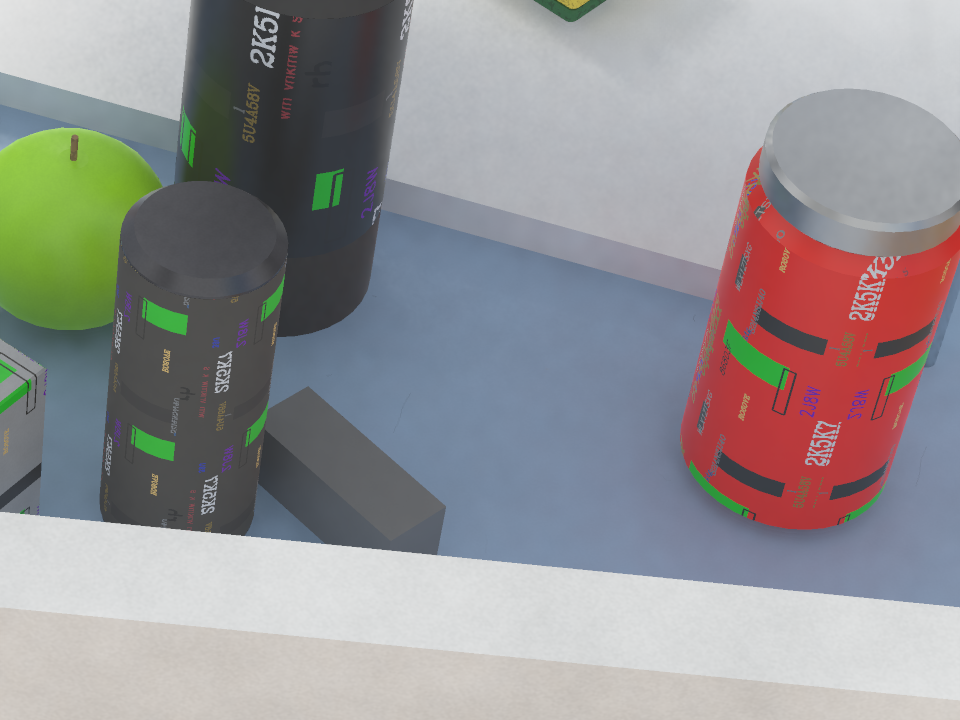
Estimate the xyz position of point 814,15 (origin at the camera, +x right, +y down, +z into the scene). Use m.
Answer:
(0.137, -0.141, 1.337)

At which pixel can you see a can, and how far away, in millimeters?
[191,358], 1030 millimeters

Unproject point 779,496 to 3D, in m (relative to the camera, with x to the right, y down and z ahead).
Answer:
(0.104, 0.048, 1.135)

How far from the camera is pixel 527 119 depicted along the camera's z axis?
1.267 meters

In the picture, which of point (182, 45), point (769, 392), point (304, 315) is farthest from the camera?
point (182, 45)

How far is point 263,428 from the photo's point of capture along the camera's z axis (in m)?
1.082

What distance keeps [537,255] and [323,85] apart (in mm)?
162

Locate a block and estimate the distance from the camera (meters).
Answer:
(344, 481), 1.104 meters

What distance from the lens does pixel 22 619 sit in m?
0.515

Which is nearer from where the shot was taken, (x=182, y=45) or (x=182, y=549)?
(x=182, y=549)

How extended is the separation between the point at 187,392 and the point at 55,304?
116 mm

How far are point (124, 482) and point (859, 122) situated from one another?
0.272 metres

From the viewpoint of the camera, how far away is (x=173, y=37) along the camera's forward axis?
1.273 m

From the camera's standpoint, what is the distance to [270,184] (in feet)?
3.721

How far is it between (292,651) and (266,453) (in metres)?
0.605

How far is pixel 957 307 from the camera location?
1.248m

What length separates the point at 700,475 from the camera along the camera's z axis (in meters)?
1.153

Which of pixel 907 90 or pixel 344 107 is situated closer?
pixel 344 107

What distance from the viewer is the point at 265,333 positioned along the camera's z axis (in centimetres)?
103.9
